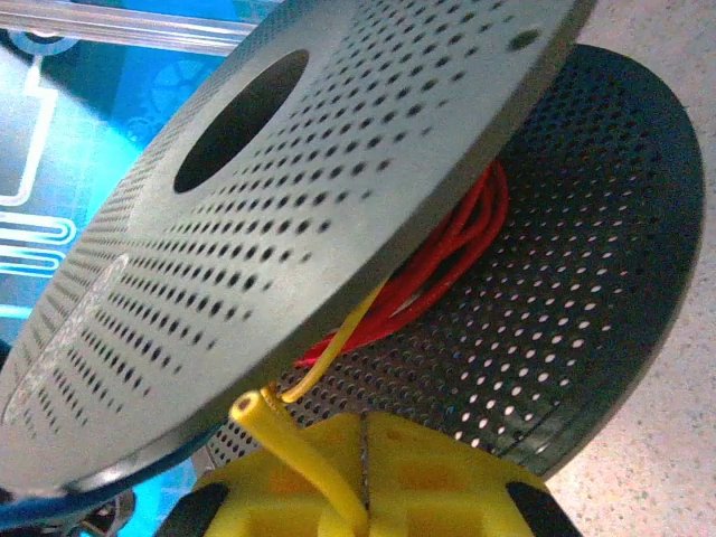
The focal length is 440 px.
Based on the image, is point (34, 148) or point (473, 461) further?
point (34, 148)

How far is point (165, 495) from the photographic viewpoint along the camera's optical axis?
63.0cm

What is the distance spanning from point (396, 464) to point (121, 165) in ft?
2.592

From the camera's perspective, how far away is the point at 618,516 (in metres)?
0.240

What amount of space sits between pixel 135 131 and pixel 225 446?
685mm

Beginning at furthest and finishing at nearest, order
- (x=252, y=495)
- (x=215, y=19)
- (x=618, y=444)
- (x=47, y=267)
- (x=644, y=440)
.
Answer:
(x=215, y=19), (x=47, y=267), (x=618, y=444), (x=644, y=440), (x=252, y=495)

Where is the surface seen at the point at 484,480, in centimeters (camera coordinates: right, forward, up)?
(1.8, 6.4, -3.0)

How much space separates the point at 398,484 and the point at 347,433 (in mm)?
18

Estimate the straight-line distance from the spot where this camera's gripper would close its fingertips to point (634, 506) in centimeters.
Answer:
21.6

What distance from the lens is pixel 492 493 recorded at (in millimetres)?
61

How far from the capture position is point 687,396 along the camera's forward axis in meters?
0.202

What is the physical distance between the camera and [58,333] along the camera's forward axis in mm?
120

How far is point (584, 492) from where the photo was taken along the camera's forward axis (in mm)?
273

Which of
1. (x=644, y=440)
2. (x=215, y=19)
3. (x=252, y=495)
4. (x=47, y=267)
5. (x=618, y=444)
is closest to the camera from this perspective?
(x=252, y=495)

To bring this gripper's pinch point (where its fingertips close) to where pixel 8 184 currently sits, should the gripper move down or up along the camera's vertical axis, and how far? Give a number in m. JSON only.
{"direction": "up", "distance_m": 0.179}

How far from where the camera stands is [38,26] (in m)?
0.744

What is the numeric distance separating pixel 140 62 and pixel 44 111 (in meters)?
0.179

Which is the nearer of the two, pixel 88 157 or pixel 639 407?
pixel 639 407

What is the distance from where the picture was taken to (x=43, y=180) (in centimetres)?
70.5

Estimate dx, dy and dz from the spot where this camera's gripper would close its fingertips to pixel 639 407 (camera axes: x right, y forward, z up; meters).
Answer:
(0.149, 0.140, -0.038)

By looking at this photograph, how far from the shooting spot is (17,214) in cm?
69.1

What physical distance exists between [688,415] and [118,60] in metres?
0.906

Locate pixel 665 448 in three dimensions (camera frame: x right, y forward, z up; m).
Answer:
(0.149, 0.211, -0.085)

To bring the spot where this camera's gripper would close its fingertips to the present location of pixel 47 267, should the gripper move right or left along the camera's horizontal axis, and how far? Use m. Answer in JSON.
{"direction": "left", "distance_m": 0.490}

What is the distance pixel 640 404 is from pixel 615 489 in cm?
5.3

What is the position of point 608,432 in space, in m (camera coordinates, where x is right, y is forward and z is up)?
(0.148, 0.258, -0.095)

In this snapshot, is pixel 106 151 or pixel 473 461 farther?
pixel 106 151
